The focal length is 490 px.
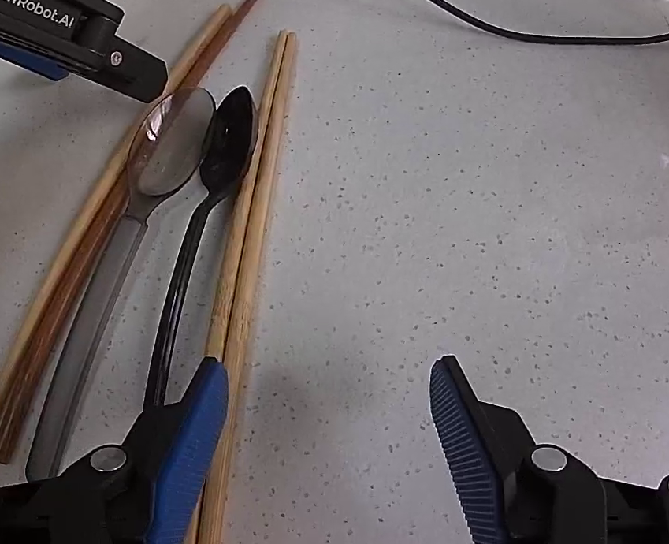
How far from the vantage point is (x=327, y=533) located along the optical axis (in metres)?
0.129

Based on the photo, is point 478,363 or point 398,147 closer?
point 478,363

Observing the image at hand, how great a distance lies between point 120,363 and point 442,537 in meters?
0.118

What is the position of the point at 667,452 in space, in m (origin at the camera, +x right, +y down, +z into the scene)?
(0.113, 0.063, 0.129)

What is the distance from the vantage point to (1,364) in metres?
0.153

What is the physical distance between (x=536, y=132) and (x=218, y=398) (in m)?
0.157

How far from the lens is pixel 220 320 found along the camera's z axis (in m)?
0.153

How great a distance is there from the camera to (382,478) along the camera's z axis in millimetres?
135

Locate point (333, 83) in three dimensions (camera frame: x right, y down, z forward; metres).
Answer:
(0.000, -0.080, 0.195)

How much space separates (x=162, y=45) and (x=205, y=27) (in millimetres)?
23

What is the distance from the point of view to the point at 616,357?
14.3cm

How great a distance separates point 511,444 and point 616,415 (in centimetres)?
8.2

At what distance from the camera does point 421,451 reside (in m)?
0.137

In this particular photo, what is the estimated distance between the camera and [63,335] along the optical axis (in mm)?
156

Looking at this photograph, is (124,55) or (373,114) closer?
(124,55)

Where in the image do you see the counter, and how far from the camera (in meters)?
[488, 225], 0.165 meters

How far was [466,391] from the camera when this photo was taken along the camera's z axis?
0.100m

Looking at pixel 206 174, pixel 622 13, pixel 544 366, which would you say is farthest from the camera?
pixel 622 13
